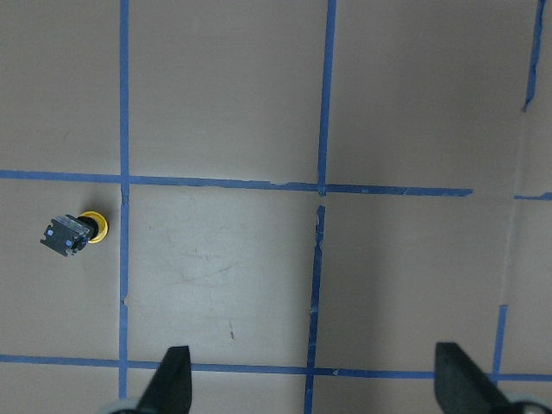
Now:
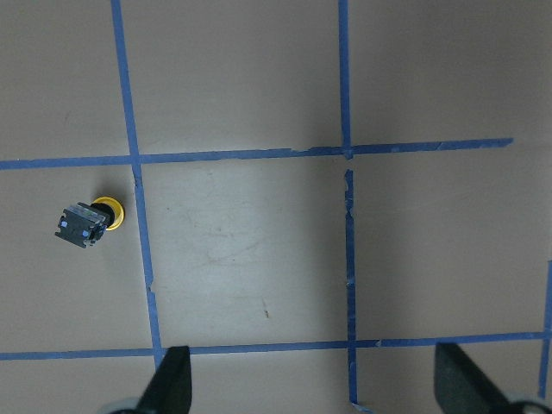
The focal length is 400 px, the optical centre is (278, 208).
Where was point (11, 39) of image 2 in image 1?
out of view
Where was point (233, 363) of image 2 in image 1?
hidden
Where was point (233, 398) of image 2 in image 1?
hidden
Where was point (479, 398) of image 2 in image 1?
on the gripper
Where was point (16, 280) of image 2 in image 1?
out of view
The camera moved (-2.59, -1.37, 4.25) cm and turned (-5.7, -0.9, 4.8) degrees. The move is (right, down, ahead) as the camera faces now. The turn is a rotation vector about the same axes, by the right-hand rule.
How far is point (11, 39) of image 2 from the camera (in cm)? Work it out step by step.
Same point in image 1: out of view, so can't triangulate
Depth ≈ 43.3 cm
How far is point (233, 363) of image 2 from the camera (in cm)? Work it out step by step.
Same point in image 1: hidden, so can't triangulate
Depth ≈ 50.5 cm
